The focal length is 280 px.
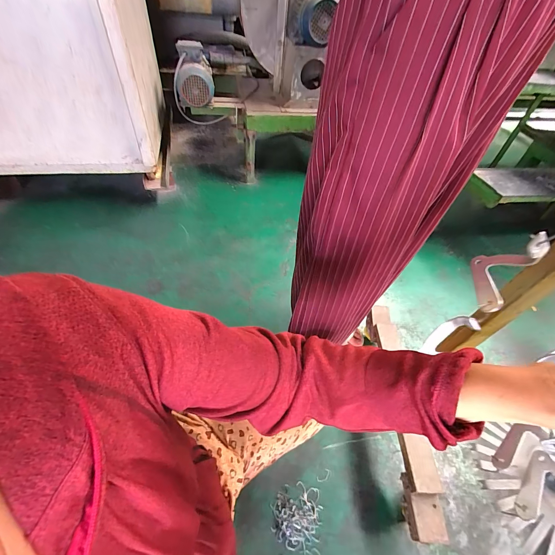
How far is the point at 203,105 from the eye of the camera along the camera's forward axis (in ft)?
4.022

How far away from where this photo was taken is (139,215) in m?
1.354

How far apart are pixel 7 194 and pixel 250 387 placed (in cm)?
173.2

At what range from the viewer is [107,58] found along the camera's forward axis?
2.874 ft

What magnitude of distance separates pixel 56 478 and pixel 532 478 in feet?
1.454

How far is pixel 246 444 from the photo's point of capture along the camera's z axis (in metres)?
0.486

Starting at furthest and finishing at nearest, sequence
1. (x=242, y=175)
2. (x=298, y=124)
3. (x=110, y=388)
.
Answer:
(x=242, y=175), (x=298, y=124), (x=110, y=388)

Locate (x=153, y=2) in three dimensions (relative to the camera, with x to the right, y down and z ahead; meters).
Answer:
(-0.624, -1.386, 1.419)

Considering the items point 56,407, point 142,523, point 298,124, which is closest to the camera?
point 56,407

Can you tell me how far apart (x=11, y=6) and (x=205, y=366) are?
1209 millimetres

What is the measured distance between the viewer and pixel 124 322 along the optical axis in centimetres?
18.8

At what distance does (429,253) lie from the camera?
4.212ft

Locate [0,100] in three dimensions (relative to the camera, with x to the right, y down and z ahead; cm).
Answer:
(-93.2, -59.5, 94.7)

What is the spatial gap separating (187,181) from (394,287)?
3.833 ft

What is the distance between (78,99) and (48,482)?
1.237 meters

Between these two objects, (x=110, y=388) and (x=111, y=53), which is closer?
(x=110, y=388)

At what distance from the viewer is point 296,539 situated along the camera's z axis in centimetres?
62.1

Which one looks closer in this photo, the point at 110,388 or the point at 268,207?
the point at 110,388

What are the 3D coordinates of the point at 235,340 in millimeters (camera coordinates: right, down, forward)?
(-38, 56, 251)

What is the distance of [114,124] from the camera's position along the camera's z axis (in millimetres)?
1038

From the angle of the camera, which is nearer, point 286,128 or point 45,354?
point 45,354

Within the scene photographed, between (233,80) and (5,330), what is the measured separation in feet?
6.359

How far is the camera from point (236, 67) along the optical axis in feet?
5.438
